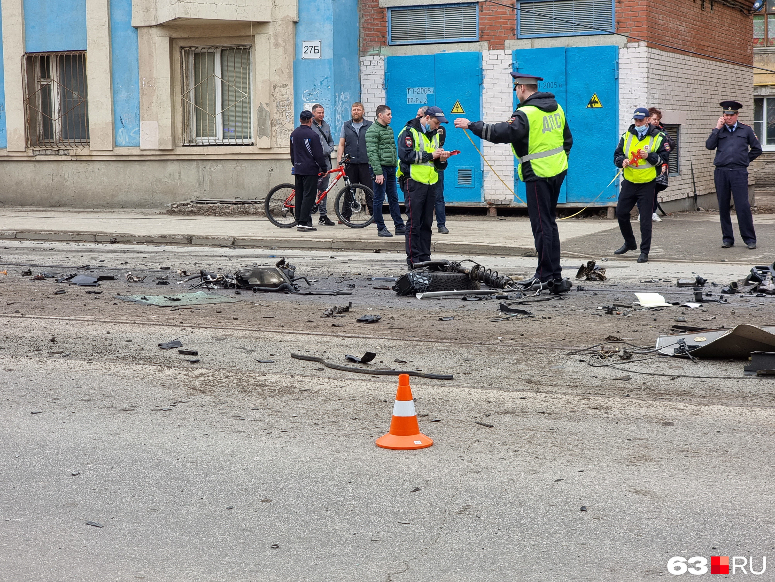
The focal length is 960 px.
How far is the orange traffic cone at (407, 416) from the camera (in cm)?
471.1
